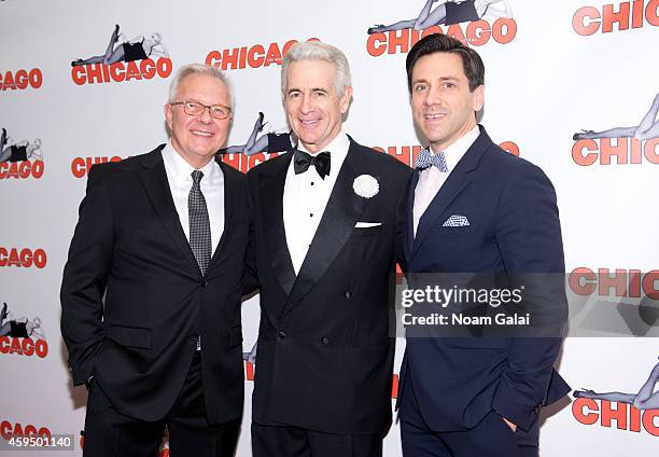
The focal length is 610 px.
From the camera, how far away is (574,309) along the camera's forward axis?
290 cm

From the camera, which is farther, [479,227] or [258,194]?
[258,194]

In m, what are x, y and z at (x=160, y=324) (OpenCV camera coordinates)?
(-0.68, 0.39, 2.47)

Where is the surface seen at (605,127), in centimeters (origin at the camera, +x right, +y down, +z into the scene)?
(128, -47, 283)

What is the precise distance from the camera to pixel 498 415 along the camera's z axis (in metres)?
2.05

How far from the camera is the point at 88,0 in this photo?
12.9ft

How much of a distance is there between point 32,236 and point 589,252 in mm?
3458

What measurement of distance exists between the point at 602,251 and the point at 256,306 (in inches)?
74.6

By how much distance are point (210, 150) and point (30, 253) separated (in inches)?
86.1

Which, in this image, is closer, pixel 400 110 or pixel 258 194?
pixel 258 194

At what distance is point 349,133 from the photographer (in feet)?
10.9

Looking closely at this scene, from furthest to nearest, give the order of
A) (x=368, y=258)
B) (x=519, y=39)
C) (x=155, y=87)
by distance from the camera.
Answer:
(x=155, y=87) → (x=519, y=39) → (x=368, y=258)

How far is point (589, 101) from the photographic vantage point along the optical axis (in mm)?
2838

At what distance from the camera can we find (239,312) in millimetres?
2727

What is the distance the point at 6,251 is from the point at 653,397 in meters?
4.00

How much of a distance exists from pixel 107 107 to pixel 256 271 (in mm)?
1863

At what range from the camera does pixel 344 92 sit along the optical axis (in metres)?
2.62

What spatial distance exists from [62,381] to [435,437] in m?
2.83

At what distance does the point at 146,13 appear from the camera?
377 cm

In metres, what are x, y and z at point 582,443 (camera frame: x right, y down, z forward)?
(1.21, 1.03, 2.93)

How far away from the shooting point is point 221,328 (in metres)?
2.56

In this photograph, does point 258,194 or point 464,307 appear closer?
point 464,307

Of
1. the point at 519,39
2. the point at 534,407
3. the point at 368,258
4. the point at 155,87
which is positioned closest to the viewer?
the point at 534,407
